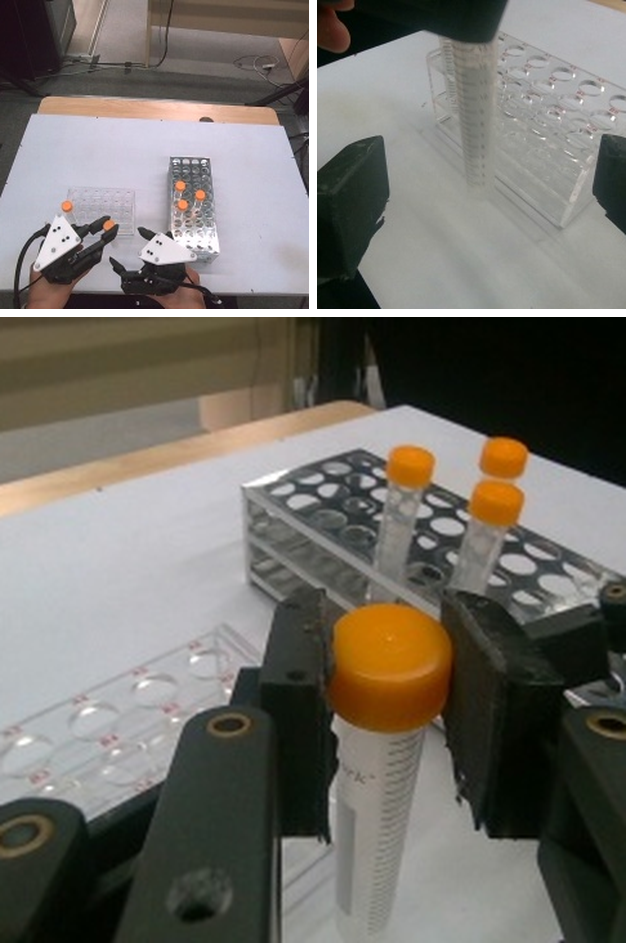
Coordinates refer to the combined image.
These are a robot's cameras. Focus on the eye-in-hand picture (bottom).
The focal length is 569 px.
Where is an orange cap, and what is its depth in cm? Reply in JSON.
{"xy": [390, 668], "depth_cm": 8.4}
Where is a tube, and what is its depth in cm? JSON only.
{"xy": [374, 818], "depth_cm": 10.5}
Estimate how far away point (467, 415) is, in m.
1.370
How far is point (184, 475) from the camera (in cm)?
51.8
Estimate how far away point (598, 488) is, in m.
0.541
